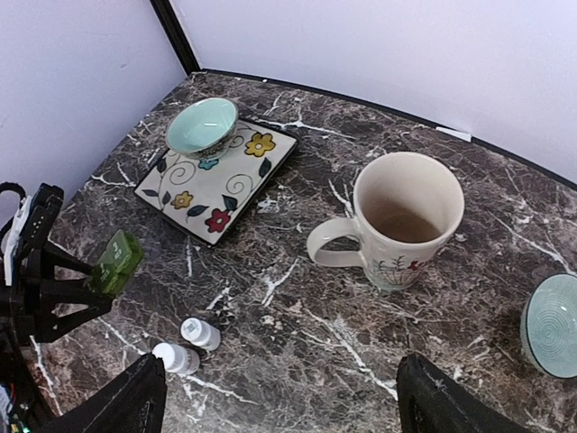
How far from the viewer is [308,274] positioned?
362mm

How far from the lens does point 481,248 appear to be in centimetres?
32.6

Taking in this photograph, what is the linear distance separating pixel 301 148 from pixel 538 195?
1.221 ft

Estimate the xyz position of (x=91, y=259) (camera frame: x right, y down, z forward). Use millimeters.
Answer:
(-316, 70, 449)

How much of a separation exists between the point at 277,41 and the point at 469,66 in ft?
1.128

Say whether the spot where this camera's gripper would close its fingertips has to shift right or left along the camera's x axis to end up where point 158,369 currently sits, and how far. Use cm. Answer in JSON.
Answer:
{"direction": "left", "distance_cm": 4.2}

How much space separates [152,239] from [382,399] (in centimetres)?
37.7

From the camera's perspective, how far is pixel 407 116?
47.5 cm

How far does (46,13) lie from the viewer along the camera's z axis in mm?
375

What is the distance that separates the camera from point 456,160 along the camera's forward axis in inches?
15.67

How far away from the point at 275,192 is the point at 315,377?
250mm

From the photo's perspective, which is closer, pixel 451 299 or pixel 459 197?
pixel 459 197

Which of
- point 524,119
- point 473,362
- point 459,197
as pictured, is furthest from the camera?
point 524,119

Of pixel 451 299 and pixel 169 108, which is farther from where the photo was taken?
pixel 169 108

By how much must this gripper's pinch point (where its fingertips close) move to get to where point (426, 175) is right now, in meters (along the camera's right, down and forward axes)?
(0.131, -0.089, 0.160)

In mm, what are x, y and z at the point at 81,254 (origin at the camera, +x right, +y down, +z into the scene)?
(-345, 65, 459)

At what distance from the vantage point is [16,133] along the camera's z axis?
426mm

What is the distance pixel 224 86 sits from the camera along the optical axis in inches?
24.06

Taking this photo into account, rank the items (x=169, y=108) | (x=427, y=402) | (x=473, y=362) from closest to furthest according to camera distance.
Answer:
(x=427, y=402) → (x=473, y=362) → (x=169, y=108)

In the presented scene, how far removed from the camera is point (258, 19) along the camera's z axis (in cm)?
49.6

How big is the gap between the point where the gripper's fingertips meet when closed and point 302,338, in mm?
246

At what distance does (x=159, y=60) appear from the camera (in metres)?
0.643

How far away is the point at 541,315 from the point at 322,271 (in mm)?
265

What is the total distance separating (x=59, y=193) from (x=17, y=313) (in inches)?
4.39

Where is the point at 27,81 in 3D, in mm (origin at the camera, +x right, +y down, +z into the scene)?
(-474, -255, 406)

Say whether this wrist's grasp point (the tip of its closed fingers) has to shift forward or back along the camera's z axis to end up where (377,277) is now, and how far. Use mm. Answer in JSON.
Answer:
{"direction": "forward", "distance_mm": 208}
